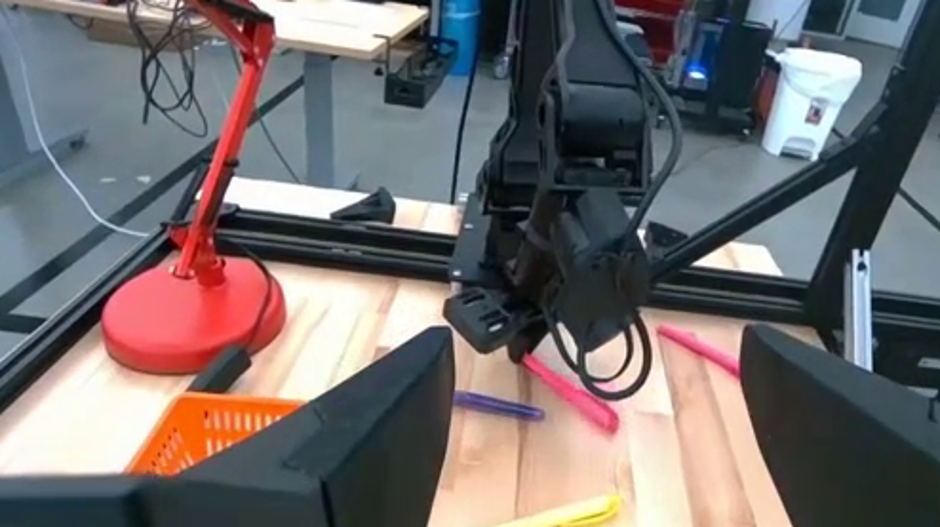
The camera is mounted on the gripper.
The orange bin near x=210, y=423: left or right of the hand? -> left
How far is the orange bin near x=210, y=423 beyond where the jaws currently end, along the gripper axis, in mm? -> about 261 mm
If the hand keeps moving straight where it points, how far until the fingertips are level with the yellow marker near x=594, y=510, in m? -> about 0.264 m
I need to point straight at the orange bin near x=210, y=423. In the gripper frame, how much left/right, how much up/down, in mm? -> 246 mm to the left / 202 mm down
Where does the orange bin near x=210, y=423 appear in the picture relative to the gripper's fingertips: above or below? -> below
